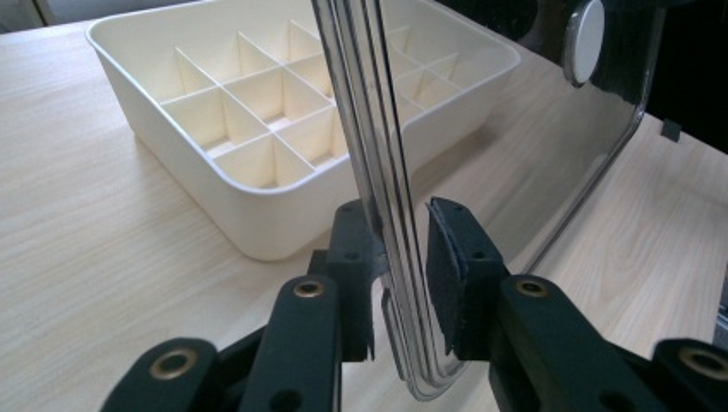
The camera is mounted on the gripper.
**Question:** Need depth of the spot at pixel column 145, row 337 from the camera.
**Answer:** roughly 20.0 cm

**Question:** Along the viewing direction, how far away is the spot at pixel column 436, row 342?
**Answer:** roughly 10.8 cm

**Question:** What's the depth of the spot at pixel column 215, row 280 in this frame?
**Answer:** roughly 22.8 cm

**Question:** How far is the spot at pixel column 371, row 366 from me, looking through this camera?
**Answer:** roughly 21.4 cm

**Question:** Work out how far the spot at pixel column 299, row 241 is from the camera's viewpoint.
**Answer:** roughly 23.9 cm

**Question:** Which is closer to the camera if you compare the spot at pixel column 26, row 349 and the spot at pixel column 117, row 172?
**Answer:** the spot at pixel column 26, row 349

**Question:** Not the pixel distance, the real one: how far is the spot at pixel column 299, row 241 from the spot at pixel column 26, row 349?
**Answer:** roughly 14.8 cm

